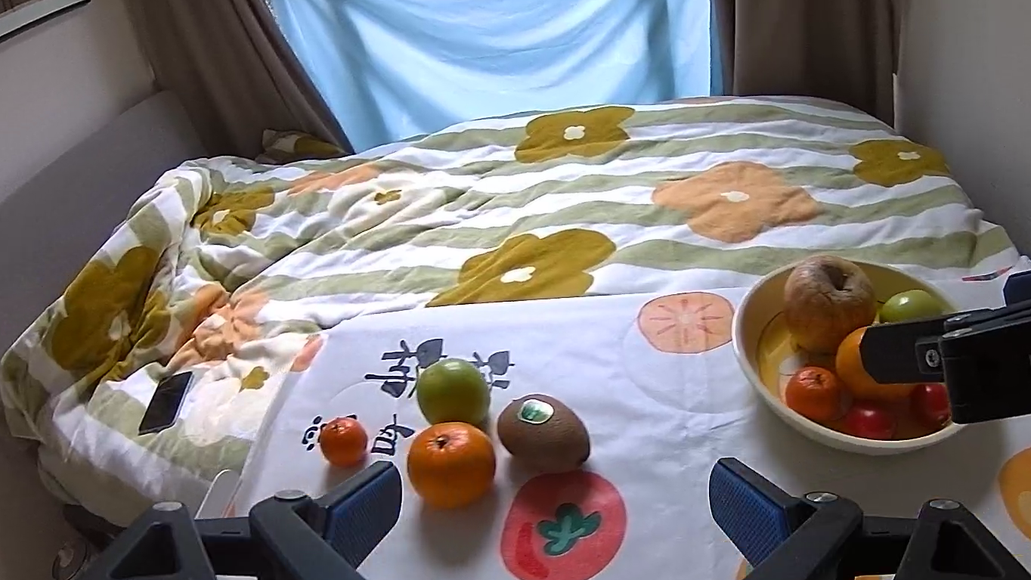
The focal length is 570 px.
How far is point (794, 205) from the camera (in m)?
0.900
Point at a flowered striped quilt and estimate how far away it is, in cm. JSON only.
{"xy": [226, 275], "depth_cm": 103.8}
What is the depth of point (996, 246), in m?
0.679
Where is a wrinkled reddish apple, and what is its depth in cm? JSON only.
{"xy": [827, 292], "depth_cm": 35.5}
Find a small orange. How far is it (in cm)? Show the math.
Pixel: (449, 463)
Edge pixels: (451, 422), (451, 507)
Size in the image = 507 - 422 = 85 px
Physical size ~ 5.4 cm
Depth = focal length * physical size / size in the image = 570 * 5.4 / 85 = 36.2 cm
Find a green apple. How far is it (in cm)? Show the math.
Pixel: (453, 391)
Edge pixels: (416, 392), (489, 392)
Size in the image = 489 - 416 = 73 px
Physical size ~ 5.2 cm
Depth = focal length * physical size / size in the image = 570 * 5.2 / 73 = 40.6 cm
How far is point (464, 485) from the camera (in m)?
0.338
